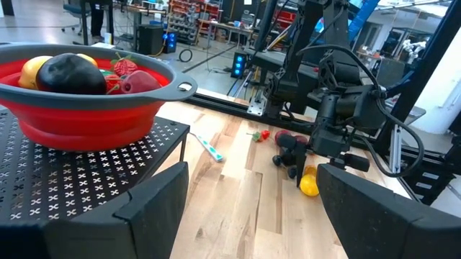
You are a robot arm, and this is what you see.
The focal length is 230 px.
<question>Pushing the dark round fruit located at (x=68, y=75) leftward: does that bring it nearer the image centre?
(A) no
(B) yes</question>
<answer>A</answer>
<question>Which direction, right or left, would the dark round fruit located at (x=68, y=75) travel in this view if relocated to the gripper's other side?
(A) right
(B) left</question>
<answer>A</answer>
